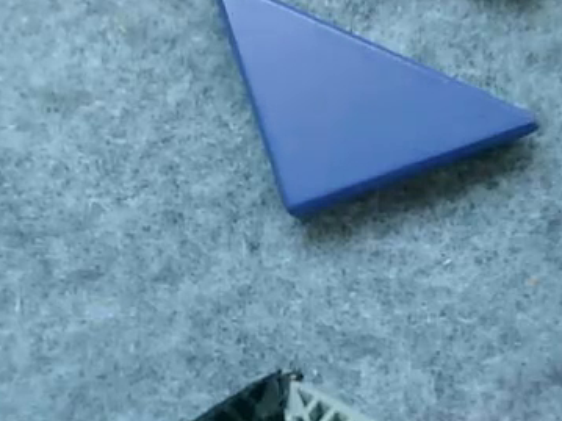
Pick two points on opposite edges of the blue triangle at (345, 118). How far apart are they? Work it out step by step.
Real size ~ 3.2 cm
Edge pixels: (303, 215), (377, 46)
Apparent size = sqrt((377 - 303)**2 + (215 - 46)**2) = 184 px
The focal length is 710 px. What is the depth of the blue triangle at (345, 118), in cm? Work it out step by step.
Depth = focal length * real size / apparent size = 710 * 3.2 / 184 = 12.3 cm
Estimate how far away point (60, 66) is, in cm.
14.2
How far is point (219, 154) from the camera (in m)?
0.137
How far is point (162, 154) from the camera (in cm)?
13.8
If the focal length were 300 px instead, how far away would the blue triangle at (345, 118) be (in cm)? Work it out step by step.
Depth = focal length * real size / apparent size = 300 * 3.2 / 184 = 5.2 cm
